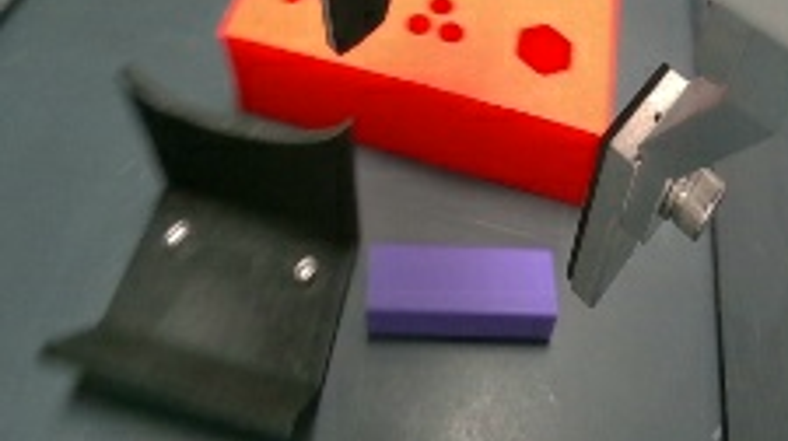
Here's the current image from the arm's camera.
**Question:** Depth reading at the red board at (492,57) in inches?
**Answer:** 12.7 inches.

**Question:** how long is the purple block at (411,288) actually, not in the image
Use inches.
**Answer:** 3.8 inches.

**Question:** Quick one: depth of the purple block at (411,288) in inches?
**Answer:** 11.3 inches.

